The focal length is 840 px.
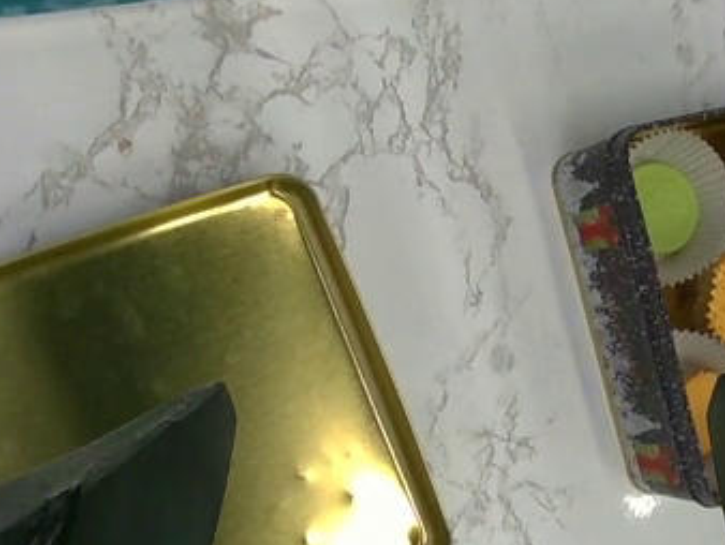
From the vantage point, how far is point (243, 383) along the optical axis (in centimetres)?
33.1

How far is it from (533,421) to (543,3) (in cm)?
19.9

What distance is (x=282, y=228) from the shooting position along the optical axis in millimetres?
340

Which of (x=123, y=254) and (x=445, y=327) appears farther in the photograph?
(x=445, y=327)

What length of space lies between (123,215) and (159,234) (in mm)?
15

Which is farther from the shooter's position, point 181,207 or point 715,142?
point 715,142

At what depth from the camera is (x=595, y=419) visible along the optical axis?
38.7cm

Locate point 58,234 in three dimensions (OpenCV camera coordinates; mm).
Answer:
(-107, -13, 317)

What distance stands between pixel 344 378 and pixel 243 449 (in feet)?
0.157

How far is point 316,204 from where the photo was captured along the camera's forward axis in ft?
1.102

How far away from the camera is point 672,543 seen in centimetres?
39.6

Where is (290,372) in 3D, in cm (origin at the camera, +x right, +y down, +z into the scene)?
(-2.8, 3.9, 33.7)

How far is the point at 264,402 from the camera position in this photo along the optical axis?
333 mm

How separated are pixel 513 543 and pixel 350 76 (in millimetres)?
216

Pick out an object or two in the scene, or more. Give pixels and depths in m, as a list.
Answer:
- gold lid [99, 357]: 0.315 m
- tin [603, 292]: 0.373 m

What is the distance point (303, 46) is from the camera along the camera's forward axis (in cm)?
35.5

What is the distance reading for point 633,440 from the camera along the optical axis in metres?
0.379

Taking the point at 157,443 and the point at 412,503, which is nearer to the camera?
the point at 157,443
